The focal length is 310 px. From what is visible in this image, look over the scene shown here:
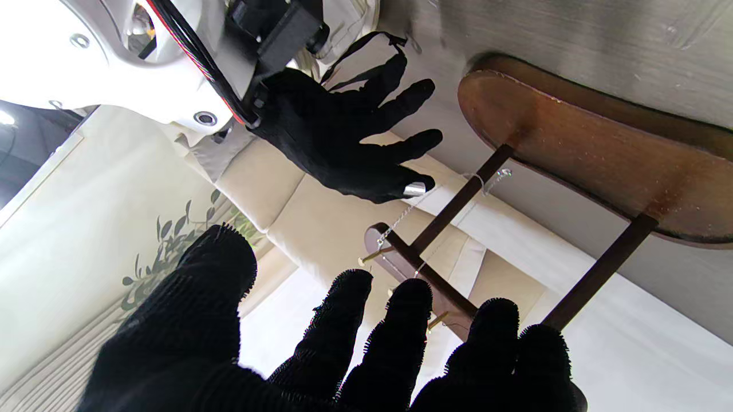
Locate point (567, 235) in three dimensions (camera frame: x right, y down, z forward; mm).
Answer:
(285, 23, 426)

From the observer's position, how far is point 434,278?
302mm

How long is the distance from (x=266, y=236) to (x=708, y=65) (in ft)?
1.905

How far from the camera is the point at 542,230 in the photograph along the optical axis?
459mm

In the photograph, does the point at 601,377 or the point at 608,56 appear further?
the point at 601,377

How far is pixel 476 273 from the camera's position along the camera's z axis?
0.450 metres

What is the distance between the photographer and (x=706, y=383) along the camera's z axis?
34.1cm

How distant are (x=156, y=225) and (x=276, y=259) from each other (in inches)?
13.34

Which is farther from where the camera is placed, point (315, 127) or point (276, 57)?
point (315, 127)

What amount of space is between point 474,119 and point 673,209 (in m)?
0.178

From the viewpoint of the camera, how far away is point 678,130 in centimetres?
17.1

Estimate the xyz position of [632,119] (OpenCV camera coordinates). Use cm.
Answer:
(16.5, -6.0, 18.7)

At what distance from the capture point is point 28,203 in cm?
80.9

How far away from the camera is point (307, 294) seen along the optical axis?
541mm

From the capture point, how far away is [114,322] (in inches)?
25.48

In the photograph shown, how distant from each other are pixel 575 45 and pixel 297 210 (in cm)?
49.5

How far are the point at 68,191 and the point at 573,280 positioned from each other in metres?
1.116

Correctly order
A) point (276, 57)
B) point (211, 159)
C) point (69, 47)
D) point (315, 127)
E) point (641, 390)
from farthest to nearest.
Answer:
point (211, 159)
point (641, 390)
point (315, 127)
point (276, 57)
point (69, 47)

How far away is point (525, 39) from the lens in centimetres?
20.8

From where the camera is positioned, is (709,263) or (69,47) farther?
(709,263)

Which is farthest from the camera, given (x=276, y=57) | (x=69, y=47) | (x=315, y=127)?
(x=315, y=127)

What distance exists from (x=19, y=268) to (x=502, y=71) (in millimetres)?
1091

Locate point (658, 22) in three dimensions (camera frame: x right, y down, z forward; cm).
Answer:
(13.8, -9.0, 14.1)
